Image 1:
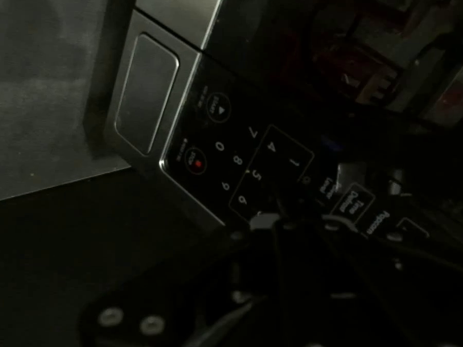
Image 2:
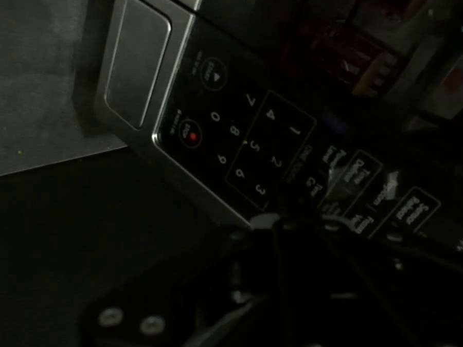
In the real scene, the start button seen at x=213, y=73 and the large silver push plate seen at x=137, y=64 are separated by 0.056 metres, point to point.
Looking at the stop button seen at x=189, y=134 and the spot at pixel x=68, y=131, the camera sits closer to the stop button seen at x=189, y=134.
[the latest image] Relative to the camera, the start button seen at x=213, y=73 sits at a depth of 0.201 metres.
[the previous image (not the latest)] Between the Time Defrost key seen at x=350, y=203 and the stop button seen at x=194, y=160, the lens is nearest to the Time Defrost key.
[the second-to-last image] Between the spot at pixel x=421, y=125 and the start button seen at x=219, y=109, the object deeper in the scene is the start button seen at x=219, y=109.
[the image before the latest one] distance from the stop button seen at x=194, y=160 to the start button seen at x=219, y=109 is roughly 0.038 metres
